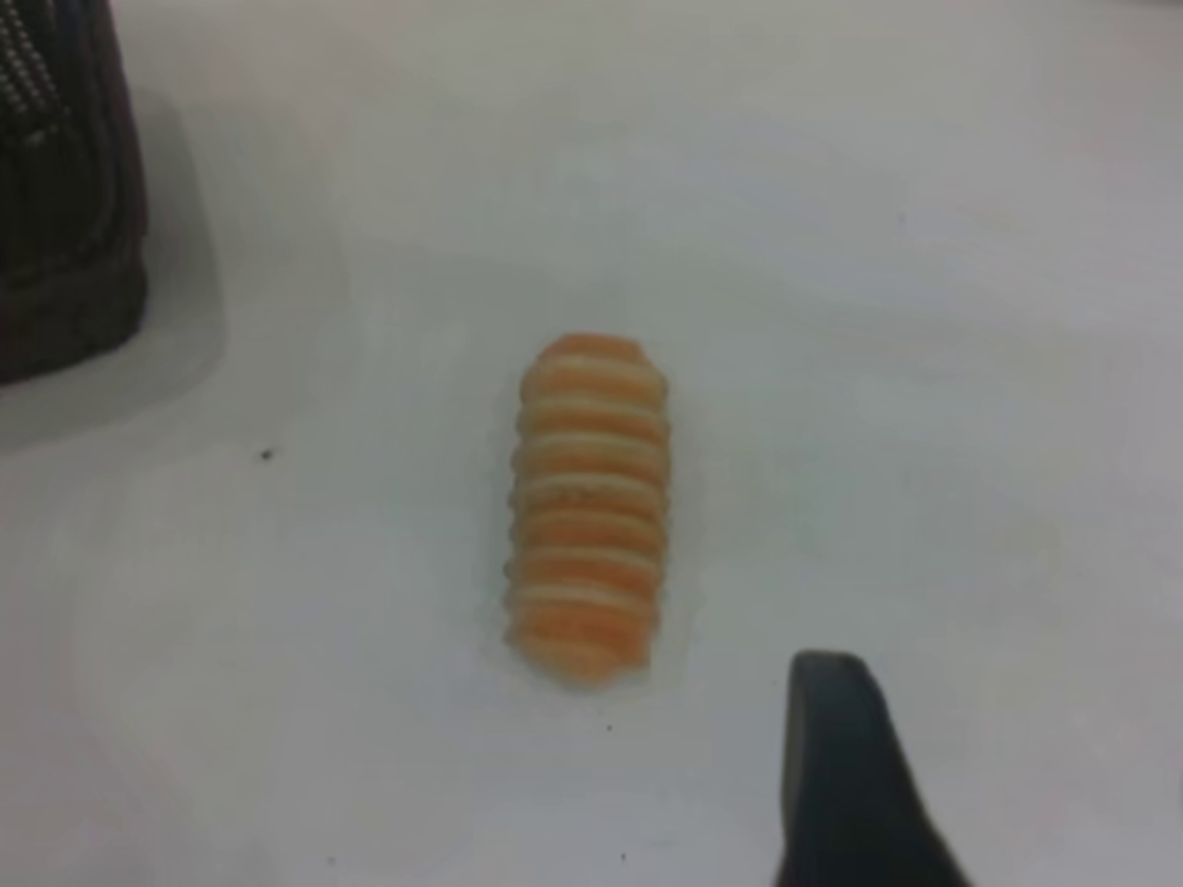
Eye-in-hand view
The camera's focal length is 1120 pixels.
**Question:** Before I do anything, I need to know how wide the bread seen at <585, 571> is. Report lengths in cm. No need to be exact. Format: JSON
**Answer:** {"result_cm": 6}

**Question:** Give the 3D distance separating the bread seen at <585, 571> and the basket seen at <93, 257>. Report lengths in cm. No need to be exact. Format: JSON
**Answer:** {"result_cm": 24}

